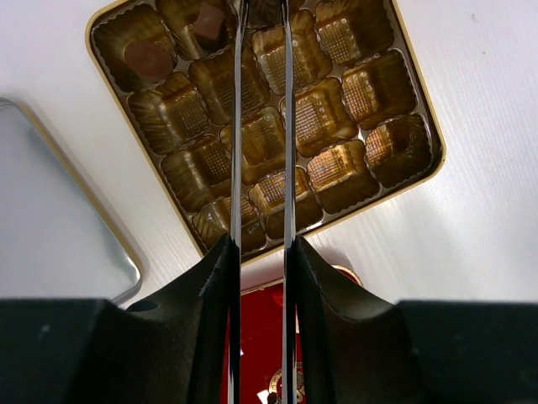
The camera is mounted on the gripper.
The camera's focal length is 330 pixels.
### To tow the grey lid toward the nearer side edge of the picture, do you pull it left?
yes

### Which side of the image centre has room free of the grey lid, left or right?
right

